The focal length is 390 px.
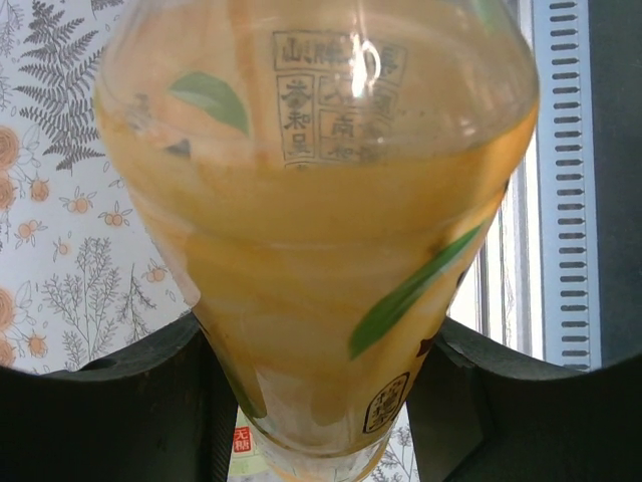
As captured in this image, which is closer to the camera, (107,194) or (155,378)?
(155,378)

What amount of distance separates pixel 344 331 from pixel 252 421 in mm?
48

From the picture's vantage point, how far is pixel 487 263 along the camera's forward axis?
30.4 cm

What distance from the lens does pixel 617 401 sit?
1.62 inches

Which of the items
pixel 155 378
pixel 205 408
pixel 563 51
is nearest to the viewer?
pixel 155 378

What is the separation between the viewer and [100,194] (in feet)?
1.128

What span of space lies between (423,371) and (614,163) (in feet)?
0.966

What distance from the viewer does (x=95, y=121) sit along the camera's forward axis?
13.60 inches

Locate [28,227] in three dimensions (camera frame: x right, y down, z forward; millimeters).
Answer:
(-262, -13, 353)

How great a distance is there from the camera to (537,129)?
0.982 ft

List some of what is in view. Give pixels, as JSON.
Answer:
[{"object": "yellow-orange bottle", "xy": [321, 220]}]

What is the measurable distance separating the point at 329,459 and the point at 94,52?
388mm

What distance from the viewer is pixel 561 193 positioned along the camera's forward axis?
0.980ft

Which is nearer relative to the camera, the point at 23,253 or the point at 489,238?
the point at 489,238

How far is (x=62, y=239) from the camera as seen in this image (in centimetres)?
34.8

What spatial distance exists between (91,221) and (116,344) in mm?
111

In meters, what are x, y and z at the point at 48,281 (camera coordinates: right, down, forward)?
(-0.241, 0.036, 0.350)

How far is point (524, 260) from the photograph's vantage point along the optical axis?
0.986 ft
